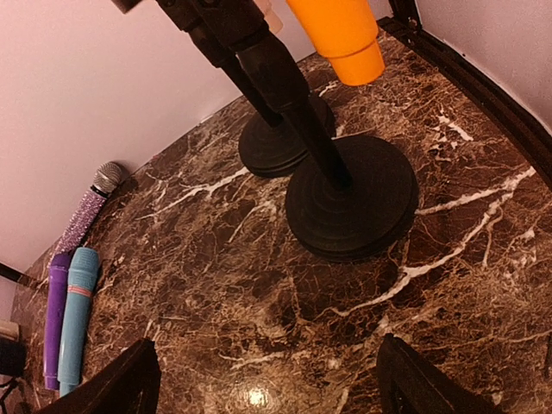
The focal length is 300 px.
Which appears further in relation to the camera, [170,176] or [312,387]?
[170,176]

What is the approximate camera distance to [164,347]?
259 millimetres

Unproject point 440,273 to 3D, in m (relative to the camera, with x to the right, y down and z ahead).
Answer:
(0.113, 0.043, 0.168)

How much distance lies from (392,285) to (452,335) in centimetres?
5.4

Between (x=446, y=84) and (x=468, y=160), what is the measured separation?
0.093m

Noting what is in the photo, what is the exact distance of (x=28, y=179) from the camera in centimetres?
46.5

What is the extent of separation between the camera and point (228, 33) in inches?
4.50

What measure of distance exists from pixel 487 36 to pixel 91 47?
1.629 feet

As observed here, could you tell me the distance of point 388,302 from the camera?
0.179 meters

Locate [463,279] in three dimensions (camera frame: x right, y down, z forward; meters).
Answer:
(0.126, 0.046, 0.158)

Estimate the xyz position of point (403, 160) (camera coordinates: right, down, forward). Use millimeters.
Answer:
(102, -36, 207)

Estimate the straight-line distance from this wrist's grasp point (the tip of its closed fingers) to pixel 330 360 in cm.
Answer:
10.9

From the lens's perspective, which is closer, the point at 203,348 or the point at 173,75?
the point at 203,348

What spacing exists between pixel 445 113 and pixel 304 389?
249 millimetres

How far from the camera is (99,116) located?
0.409 meters

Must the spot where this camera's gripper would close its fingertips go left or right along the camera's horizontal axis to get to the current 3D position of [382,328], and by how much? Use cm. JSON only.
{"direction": "right", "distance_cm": 7.4}

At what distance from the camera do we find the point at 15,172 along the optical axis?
44.3 centimetres

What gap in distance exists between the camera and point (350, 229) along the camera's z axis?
0.203 metres

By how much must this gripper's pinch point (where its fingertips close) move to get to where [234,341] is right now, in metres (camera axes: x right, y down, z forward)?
(-0.028, 0.057, 0.131)

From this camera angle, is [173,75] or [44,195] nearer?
[173,75]

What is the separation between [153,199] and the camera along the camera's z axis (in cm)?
39.4

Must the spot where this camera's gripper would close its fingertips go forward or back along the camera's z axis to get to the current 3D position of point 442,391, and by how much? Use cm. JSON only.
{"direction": "back", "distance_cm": 3.7}

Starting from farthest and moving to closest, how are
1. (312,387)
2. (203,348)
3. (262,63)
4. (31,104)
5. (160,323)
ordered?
(31,104), (160,323), (203,348), (312,387), (262,63)

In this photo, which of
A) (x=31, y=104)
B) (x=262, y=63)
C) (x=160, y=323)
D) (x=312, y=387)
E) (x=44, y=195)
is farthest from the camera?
(x=44, y=195)

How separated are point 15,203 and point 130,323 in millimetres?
479

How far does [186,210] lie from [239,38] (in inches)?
9.91

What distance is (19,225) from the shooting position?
1.817 feet
